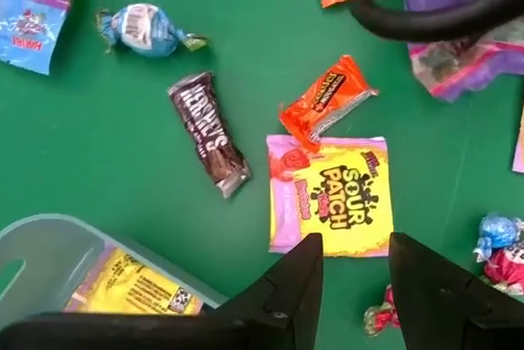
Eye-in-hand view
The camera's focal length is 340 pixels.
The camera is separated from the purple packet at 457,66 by 23 centimetres.
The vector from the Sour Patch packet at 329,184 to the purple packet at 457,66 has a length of 12 centimetres.
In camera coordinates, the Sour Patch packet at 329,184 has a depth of 21 centimetres.
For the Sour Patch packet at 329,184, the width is 8 centimetres.
